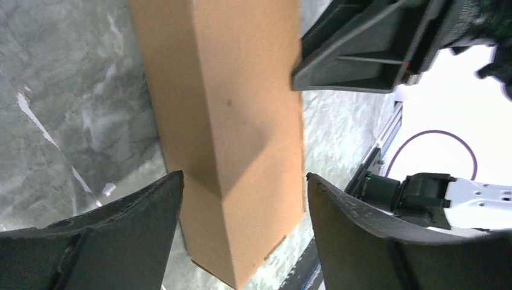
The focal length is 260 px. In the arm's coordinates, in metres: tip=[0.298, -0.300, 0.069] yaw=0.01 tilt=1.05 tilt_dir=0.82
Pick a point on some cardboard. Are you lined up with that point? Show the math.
Cardboard: pixel (221, 45)
Spot straight below the gripper: (237, 175)
Gap right in the image: about -0.014 m
Gap up in the image: about 0.070 m
Image right, in the arm's axes = (cos(yaw), sin(yaw)) = (cos(0.01), sin(0.01)) = (1.000, 0.010)
Image up, in the arm's axes = (-sin(yaw), cos(yaw)) = (-0.010, 1.000)
Move = gap right * image right + gap up * image up = -0.014 * (1.000, 0.010) + 0.070 * (-0.010, 1.000) = (-0.015, 0.070) m
New position = tip + move = (0.298, -0.300) + (-0.015, 0.070) = (0.283, -0.230) m
Length of the move = sqrt((-0.015)^2 + 0.070^2) = 0.072 m
Lined up (within 0.02 m)? 0.072 >= 0.02, so no
